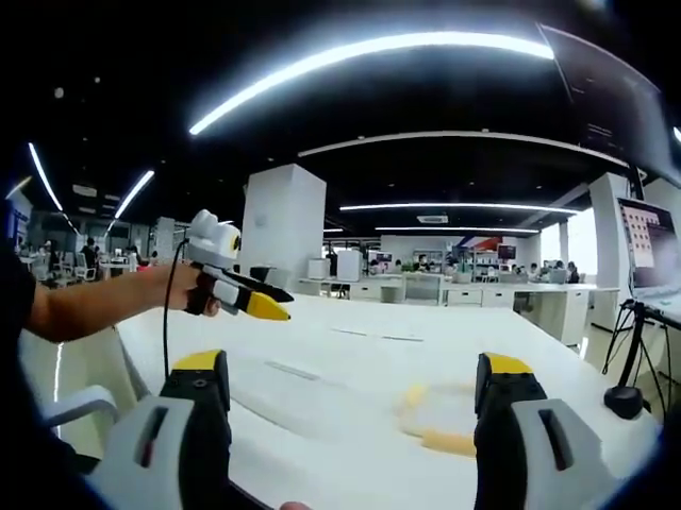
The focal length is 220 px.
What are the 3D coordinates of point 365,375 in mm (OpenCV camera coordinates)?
(26, 225, 397)

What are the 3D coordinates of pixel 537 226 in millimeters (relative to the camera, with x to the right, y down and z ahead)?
(5246, -938, 4706)

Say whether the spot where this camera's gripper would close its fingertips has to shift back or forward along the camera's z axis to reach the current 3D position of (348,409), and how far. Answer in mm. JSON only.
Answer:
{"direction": "forward", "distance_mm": 152}

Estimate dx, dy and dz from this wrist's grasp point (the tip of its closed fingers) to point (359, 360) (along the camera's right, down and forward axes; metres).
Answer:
(0.005, 0.171, 0.343)

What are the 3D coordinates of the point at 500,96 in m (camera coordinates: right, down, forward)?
(1.599, -1.767, 1.524)

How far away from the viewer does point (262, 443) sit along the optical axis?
0.18 m

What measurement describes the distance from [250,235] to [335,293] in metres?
1.76

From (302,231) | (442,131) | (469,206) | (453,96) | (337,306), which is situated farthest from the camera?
(469,206)

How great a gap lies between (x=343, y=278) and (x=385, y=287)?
568 millimetres

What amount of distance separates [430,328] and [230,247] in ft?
2.27

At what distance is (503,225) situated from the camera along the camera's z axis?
5.05 meters

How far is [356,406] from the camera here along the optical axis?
288mm

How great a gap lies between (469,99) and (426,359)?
2616 mm

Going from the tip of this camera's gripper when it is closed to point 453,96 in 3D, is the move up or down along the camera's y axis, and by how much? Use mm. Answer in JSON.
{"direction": "up", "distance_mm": 1826}

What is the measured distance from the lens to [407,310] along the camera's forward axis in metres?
1.08

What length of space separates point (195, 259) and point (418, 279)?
7.552 feet

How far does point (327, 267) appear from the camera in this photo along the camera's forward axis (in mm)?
3221

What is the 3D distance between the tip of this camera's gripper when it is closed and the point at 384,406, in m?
0.23

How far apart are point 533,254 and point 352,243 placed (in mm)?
5099

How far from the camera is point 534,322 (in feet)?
7.97

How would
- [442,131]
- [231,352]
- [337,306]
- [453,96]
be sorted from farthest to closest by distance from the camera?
[442,131] > [453,96] > [337,306] > [231,352]

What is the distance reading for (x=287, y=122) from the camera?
2.44 meters

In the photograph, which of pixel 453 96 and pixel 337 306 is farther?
pixel 453 96

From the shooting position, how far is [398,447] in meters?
0.19

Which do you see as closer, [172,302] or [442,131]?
[172,302]

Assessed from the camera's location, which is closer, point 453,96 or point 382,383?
point 382,383

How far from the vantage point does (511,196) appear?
384.0 centimetres
